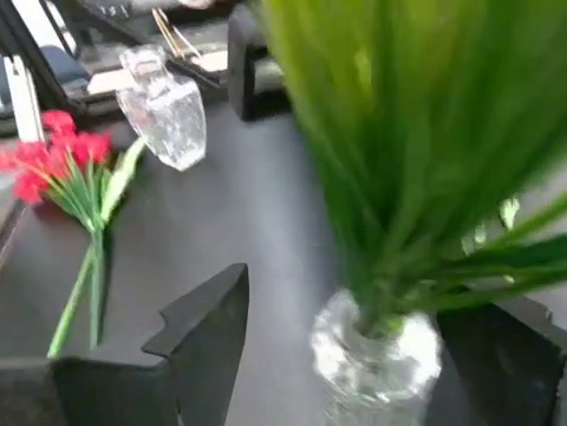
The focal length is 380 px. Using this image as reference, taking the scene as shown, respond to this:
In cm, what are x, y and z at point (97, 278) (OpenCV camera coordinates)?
(-16.8, 6.0, 35.9)

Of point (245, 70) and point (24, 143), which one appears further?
point (24, 143)

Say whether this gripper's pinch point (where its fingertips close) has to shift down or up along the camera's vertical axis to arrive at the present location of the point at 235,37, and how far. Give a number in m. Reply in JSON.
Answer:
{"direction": "up", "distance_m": 0.085}

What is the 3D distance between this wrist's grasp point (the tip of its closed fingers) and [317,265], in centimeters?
22.7

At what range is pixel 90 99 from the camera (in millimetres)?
606

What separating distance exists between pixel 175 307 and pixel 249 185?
0.350 meters

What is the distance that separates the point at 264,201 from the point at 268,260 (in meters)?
0.080

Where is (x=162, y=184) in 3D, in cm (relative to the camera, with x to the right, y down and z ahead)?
(-13.8, -3.3, 45.1)

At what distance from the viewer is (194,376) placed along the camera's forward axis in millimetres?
70

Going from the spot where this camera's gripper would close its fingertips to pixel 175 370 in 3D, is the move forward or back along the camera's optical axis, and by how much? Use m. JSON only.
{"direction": "back", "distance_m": 0.045}

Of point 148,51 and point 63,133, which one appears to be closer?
point 148,51

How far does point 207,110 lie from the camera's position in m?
0.564

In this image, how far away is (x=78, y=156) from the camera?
44.7 cm

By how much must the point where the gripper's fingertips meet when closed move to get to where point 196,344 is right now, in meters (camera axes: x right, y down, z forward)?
(-0.034, 0.006, -0.037)

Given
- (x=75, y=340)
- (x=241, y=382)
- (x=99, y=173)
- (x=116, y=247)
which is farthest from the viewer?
(x=99, y=173)

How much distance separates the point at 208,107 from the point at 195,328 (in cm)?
54.0

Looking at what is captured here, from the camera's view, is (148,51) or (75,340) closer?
(75,340)

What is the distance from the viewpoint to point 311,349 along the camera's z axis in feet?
0.911

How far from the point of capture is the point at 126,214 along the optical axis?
42.2 centimetres

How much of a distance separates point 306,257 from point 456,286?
256 mm

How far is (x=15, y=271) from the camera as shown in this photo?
385 mm

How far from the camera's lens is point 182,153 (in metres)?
0.455

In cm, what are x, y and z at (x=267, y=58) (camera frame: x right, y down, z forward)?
(-0.6, -6.3, 15.6)

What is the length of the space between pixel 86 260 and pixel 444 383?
0.330m

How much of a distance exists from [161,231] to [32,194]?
174 mm

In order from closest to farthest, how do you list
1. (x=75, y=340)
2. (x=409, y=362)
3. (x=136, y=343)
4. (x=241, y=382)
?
(x=136, y=343) < (x=409, y=362) < (x=241, y=382) < (x=75, y=340)

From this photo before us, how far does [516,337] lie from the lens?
0.065 m
